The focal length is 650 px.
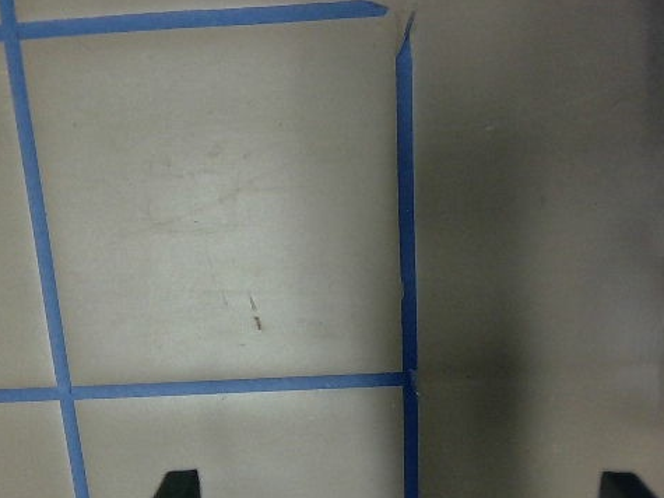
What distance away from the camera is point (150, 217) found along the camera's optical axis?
427 millimetres

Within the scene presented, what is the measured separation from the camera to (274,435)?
0.452 m

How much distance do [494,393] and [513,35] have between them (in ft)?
0.766

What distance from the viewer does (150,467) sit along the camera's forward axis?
0.460m

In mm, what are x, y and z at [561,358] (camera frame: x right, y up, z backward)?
(156, -75, -436)

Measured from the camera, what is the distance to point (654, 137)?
0.409 metres

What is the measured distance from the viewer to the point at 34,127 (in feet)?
1.373

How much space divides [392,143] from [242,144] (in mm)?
95

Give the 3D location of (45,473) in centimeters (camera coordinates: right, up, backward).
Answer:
(-20.8, -16.3, -46.3)

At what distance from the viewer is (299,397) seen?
44.7cm

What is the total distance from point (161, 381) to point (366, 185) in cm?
19.6

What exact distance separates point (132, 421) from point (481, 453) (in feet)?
0.814

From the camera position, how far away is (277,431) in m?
0.452

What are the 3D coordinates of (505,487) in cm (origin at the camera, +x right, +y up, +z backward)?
(12.4, -17.0, -45.4)

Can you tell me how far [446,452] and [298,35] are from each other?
0.297 metres

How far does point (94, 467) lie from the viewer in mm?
461

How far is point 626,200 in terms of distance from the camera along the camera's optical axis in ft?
1.365

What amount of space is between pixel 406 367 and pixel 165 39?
0.862ft

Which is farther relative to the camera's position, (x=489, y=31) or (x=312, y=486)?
(x=312, y=486)
